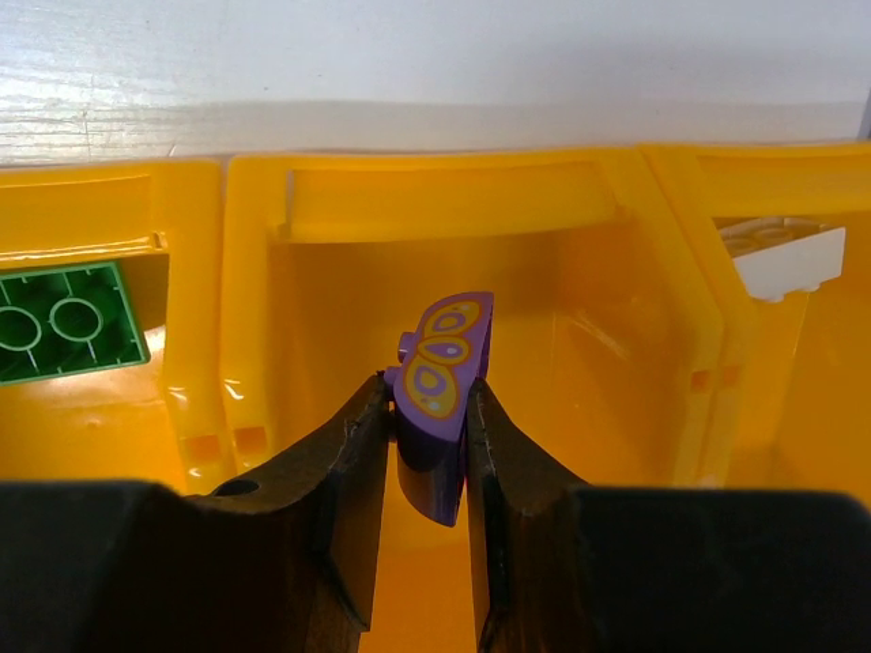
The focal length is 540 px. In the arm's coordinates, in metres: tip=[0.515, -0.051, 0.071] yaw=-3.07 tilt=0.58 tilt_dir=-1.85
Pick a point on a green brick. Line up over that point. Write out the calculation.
Green brick: pixel (68, 320)
Spot straight below the gripper: (426, 390)
Offset right in the image: about -0.098 m
Offset up in the image: about 0.018 m
Image right, in the arm's axes = (cos(yaw), sin(yaw)) = (cos(-3.07), sin(-3.07)) = (-0.997, -0.072)
Image up, in the arm's axes = (-sin(yaw), cos(yaw)) = (0.072, -0.997)
Move = offset right * image right + offset up * image up = -0.098 * (-0.997, -0.072) + 0.018 * (0.072, -0.997) = (0.099, -0.011) m
New position = tip + move = (0.515, -0.051) + (0.099, -0.011) = (0.614, -0.062) m
Length of the move = sqrt(0.099^2 + (-0.011)^2) = 0.100 m
Lined up before the move (within 0.02 m)? 0.100 >= 0.02, so no
